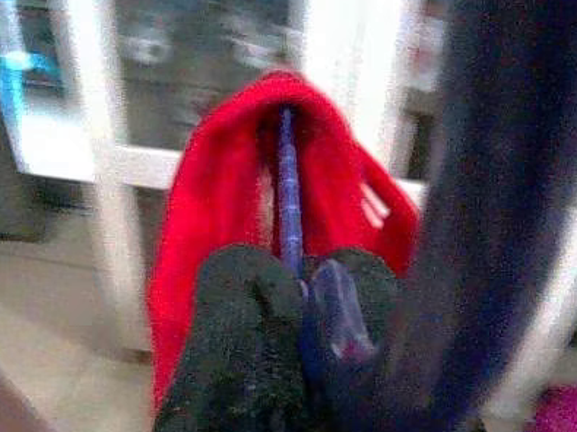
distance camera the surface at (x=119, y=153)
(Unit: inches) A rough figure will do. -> 31 in
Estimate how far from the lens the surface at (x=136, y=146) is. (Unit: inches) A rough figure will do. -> 31 in
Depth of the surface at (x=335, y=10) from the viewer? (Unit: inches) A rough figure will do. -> 26 in
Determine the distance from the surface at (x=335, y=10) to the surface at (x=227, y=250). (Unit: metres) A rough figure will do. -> 0.61 m
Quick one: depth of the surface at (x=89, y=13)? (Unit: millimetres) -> 690 mm
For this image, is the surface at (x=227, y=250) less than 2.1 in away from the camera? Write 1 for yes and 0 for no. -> 0
